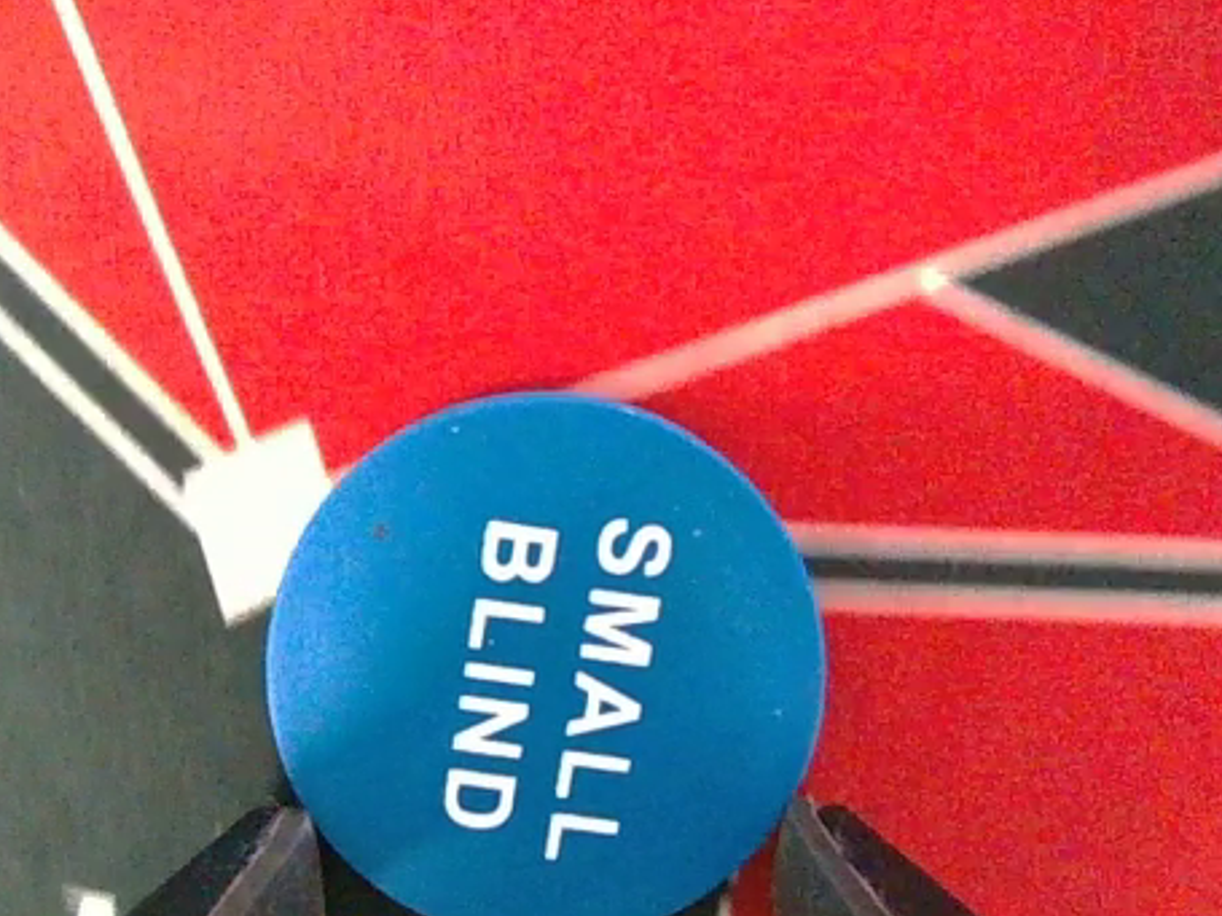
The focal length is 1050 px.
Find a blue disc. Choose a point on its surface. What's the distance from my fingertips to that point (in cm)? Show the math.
Where the fingertips would meet: pixel (546, 867), depth ≈ 9.5 cm
Blue disc: pixel (543, 643), depth ≈ 8.6 cm
Forward = object depth - fingertip depth = 8.6 - 9.5 = -0.9 cm
Right of the fingertips ≈ 0.0 cm
Down from the fingertips ≈ -2.2 cm
Straight-line distance = √(forward² + right² + down²) = √((-0.9)² + 0.0² + (-2.2)²) = 2.4 cm
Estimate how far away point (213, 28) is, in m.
0.087
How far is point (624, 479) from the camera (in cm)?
8.5
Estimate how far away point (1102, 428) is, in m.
0.092
